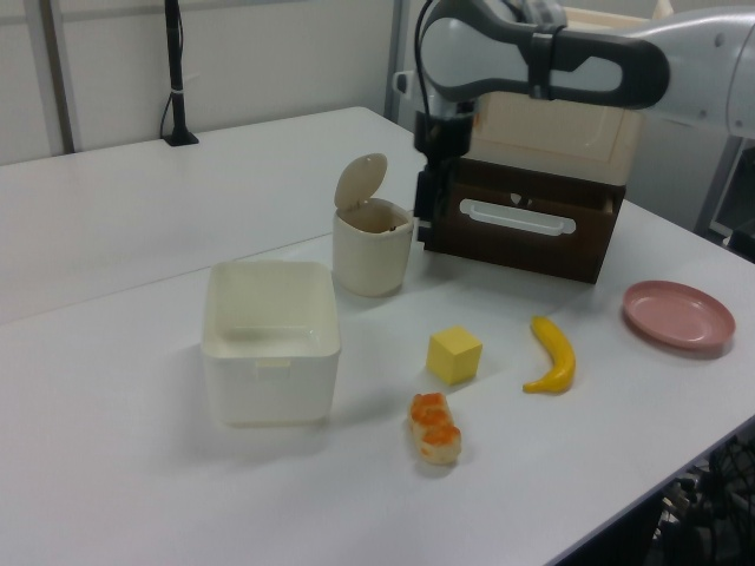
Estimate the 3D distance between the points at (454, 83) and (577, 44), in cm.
13.1
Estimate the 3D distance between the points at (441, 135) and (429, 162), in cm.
3.9
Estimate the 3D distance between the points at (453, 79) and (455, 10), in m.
0.07
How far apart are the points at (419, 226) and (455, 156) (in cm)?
10.5
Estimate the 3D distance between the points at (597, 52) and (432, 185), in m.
0.29
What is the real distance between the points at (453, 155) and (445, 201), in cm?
12.5
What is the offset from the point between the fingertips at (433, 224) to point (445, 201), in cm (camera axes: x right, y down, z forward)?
1.9, -3.5, 2.4
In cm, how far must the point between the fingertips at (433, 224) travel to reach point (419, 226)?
5.4
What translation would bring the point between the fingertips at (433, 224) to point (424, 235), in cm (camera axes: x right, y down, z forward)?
-1.6, 1.8, -5.0
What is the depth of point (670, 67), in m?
0.62
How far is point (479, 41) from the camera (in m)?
0.70
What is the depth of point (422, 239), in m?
0.96
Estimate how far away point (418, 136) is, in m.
0.91
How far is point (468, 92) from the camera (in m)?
0.73
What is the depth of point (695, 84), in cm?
62.3
